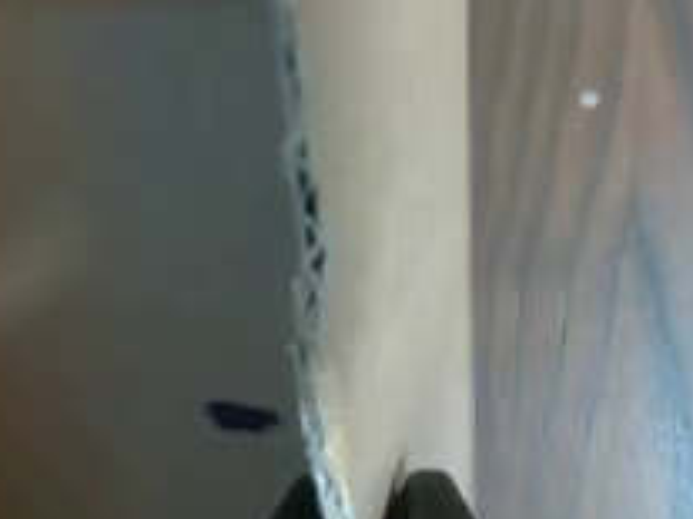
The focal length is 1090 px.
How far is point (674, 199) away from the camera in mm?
273

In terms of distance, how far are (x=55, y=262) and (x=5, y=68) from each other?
4.1 cm

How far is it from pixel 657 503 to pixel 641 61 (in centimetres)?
11.0

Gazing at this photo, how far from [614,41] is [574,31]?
0.011 metres

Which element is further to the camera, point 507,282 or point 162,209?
point 507,282

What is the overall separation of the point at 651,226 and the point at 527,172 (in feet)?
0.111

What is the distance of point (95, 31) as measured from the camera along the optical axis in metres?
0.212

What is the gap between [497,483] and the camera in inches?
10.88

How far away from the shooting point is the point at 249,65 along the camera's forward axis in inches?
8.00

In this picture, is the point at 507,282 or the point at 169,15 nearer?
the point at 169,15

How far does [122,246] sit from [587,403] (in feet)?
0.407

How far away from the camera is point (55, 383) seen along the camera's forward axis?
0.747ft

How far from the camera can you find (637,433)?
0.272 m

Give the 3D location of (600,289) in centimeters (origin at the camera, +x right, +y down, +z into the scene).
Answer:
(6.4, 0.7, 27.5)

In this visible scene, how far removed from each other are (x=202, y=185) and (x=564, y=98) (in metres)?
0.110

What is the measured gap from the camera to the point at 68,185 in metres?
0.219

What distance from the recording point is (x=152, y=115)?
21.2cm

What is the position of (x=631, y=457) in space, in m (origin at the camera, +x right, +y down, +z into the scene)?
(0.070, 0.048, 0.272)

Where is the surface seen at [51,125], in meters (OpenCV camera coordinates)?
(-0.059, -0.027, 0.217)

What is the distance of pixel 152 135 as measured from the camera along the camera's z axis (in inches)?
8.37
